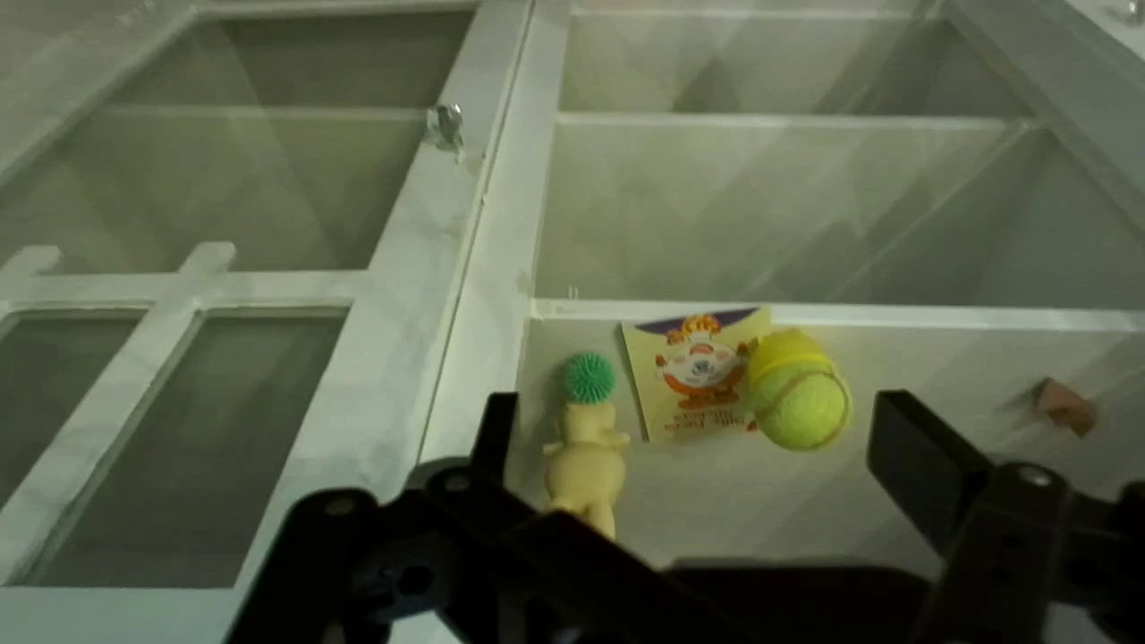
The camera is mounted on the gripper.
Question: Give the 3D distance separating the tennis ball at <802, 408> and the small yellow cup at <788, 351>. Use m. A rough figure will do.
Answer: About 0.04m

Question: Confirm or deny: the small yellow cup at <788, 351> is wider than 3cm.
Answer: Yes

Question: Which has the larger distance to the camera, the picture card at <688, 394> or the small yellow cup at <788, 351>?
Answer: The picture card

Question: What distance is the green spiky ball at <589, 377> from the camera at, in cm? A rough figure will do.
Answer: About 47cm

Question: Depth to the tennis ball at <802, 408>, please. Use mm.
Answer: About 413mm

